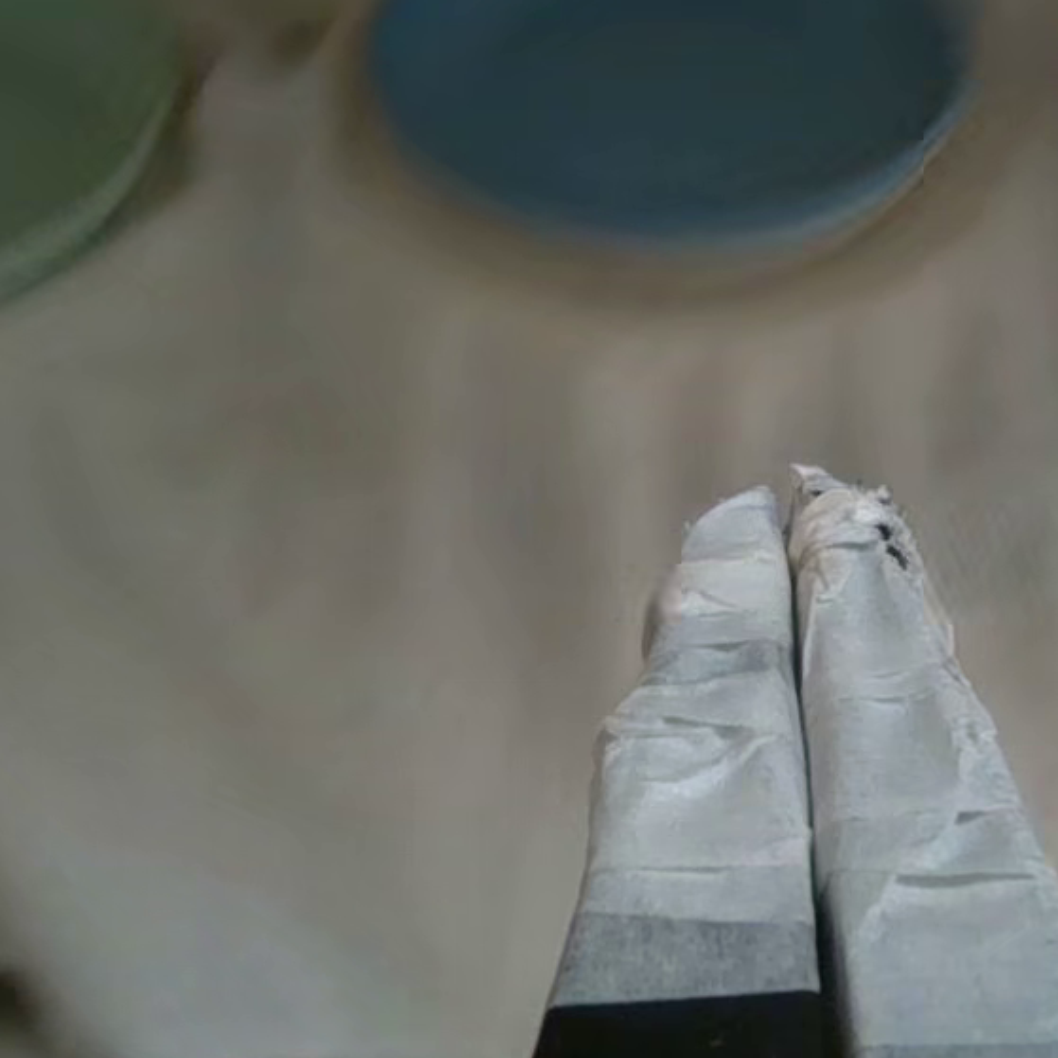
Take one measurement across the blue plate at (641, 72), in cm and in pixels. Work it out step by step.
Real span ≈ 18.8 cm
Endpoints: (368, 72), (964, 72)
Apparent span = 964 - 368 = 596 px
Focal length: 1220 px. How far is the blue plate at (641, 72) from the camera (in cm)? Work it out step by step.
Distance = focal length * real span / apparent span = 1220 * 18.8 / 596 = 38.5 cm
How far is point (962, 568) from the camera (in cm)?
38.7
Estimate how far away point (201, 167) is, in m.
0.39
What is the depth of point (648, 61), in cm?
41.7
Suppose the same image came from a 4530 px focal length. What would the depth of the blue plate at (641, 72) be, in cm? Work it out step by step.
Distance = focal length * real span / apparent span = 4530 * 18.8 / 596 = 142.9 cm
